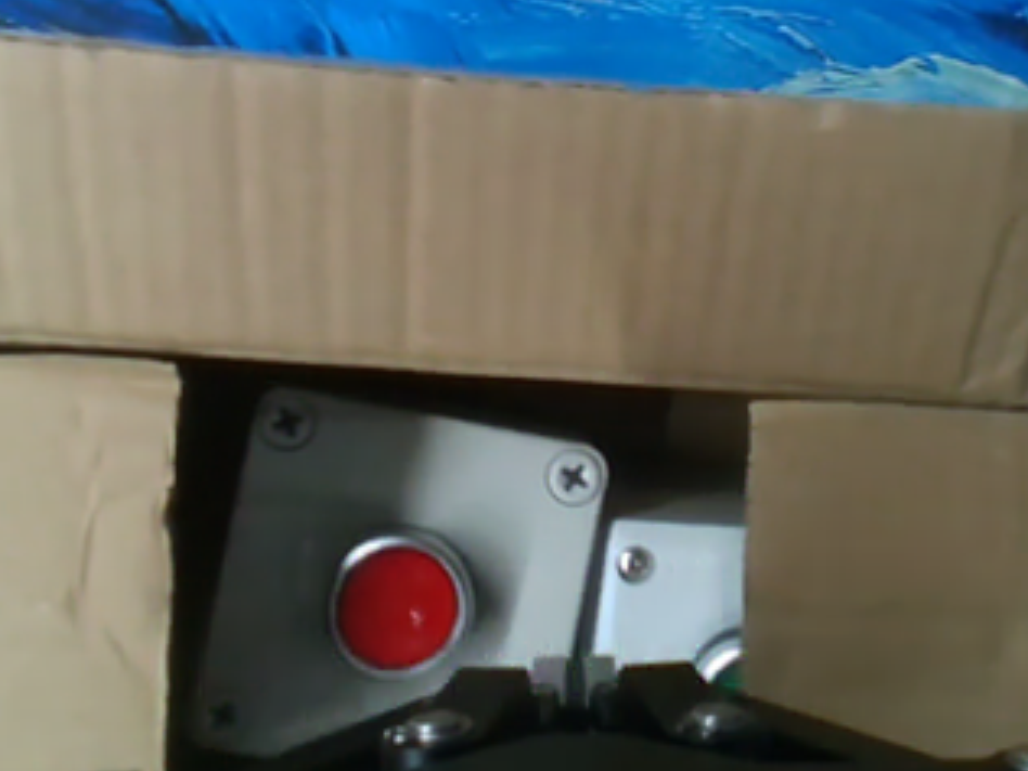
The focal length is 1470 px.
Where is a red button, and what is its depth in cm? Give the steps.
Location: (401, 600)
Opposite edges: (336, 606), (460, 606)
Size in the image = 460 - 336 = 124 px
Real size ~ 2.4 cm
Distance from the camera = focal length * real size / size in the image = 1470 * 2.4 / 124 = 28.5 cm
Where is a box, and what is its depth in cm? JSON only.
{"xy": [141, 213], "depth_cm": 23.0}
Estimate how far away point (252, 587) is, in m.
0.30
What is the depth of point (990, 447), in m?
0.25
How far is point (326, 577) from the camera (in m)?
0.30
